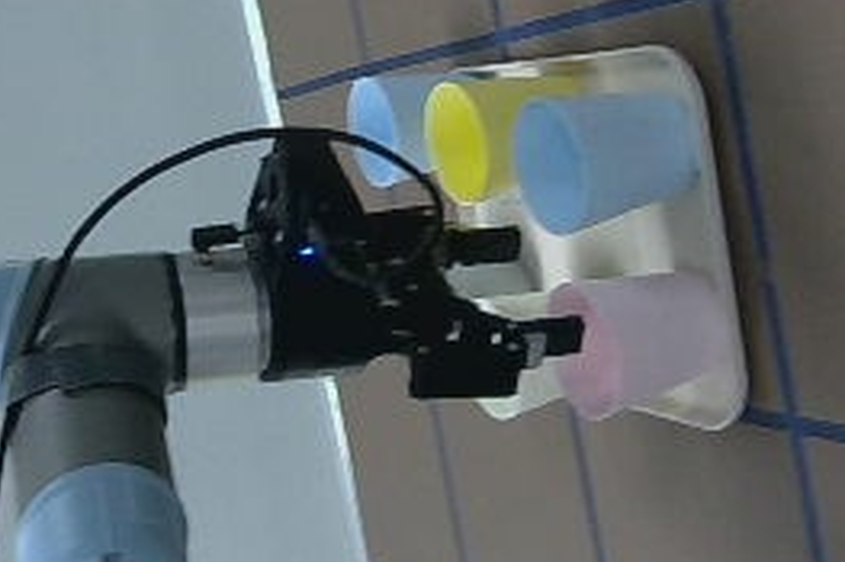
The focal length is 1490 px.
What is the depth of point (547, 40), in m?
0.947
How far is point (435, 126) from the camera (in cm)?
93.8
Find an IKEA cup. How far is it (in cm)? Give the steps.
Pixel: (657, 332)
Edge pixels: (620, 278), (656, 398)
Size in pixels = √((656 − 620)² + (398 − 278)²) = 125 px
True size ≈ 6.9 cm
Depth = focal length × true size ÷ size in pixels = 1490 × 6.9 ÷ 125 = 82.2 cm
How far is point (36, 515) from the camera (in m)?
0.649
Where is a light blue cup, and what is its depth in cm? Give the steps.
Pixel: (602, 155)
Edge pixels: (517, 172), (695, 145)
Size in pixels = √((695 − 517)² + (172 − 145)²) = 180 px
True size ≈ 9.9 cm
Depth = focal length × true size ÷ size in pixels = 1490 × 9.9 ÷ 180 = 82.0 cm
